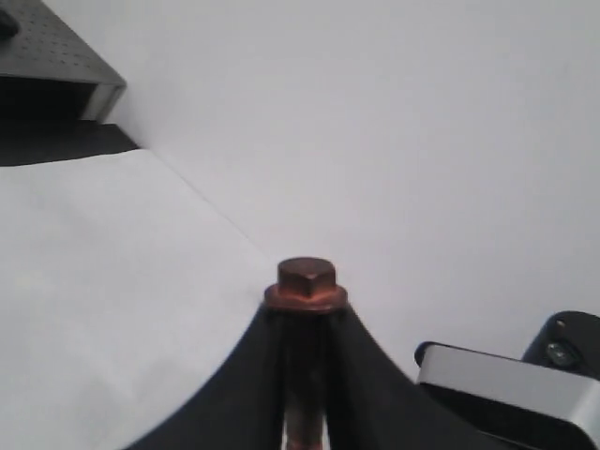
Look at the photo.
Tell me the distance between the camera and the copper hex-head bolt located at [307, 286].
About 10.6 centimetres from the camera.

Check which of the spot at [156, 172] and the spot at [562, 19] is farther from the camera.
It's the spot at [156, 172].

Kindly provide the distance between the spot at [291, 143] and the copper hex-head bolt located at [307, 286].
Estimated: 55.5 centimetres.

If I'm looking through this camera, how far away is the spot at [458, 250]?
Its depth is about 62.5 centimetres.

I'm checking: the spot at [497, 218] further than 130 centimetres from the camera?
no

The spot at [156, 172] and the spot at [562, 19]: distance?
My estimate is 50.3 centimetres.

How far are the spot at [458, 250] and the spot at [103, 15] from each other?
I'd say 60.0 centimetres.

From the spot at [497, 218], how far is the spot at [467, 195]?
Looks like 4.7 centimetres.

